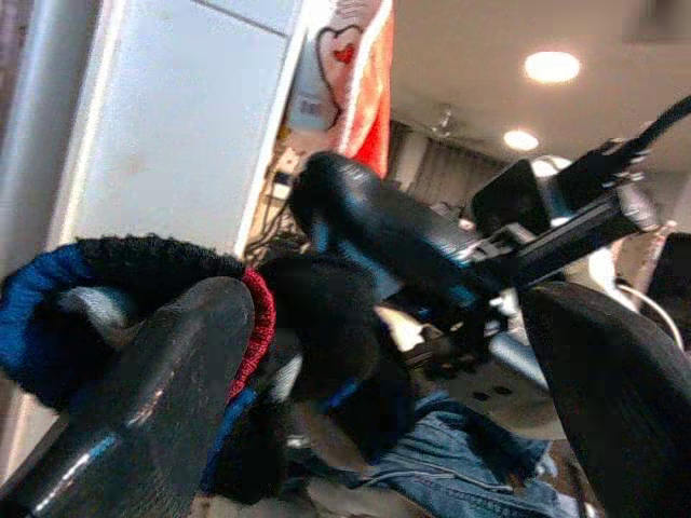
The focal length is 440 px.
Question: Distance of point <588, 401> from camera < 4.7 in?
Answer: yes

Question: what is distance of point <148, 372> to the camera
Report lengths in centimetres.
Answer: 6.2 cm

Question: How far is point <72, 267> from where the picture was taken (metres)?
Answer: 0.088 m

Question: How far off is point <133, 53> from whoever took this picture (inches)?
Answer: 12.7 in

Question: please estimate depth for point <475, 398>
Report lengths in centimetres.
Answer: 17.3 cm

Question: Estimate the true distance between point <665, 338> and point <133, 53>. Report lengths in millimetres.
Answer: 370 mm

